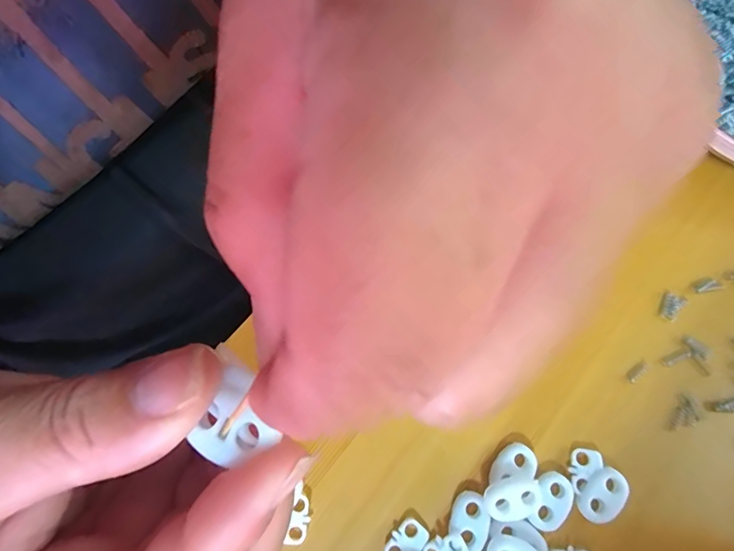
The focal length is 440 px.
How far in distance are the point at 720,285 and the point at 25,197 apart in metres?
0.300

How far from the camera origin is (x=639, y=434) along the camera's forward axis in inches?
7.35

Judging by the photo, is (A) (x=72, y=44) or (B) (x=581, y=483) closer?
(A) (x=72, y=44)

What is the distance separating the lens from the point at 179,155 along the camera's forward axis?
213 mm

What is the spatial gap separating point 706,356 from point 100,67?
0.892ft

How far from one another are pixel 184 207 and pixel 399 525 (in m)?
0.174

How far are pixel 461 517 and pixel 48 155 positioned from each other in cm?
21.3

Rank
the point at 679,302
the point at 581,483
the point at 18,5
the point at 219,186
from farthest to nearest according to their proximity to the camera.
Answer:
the point at 679,302 > the point at 581,483 > the point at 18,5 > the point at 219,186

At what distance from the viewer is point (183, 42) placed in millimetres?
164

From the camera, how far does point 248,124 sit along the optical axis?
0.063 meters

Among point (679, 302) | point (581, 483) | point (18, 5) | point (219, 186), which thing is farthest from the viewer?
point (679, 302)

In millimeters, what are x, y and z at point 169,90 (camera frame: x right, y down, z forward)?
(-78, -73, 175)

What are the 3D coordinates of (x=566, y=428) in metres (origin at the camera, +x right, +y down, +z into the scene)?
(0.085, 0.065, 0.189)

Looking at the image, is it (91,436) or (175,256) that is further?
(175,256)

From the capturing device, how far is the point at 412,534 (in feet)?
0.575

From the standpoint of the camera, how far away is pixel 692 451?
184 millimetres

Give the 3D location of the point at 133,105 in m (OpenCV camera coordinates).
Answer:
(-0.090, -0.066, 0.171)

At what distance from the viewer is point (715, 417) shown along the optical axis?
0.615 feet

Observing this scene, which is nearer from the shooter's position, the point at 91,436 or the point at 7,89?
the point at 91,436

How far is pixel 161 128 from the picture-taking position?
0.207 meters

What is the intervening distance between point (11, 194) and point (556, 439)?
240mm

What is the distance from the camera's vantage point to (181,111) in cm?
20.6

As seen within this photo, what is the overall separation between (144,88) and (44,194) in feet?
0.192
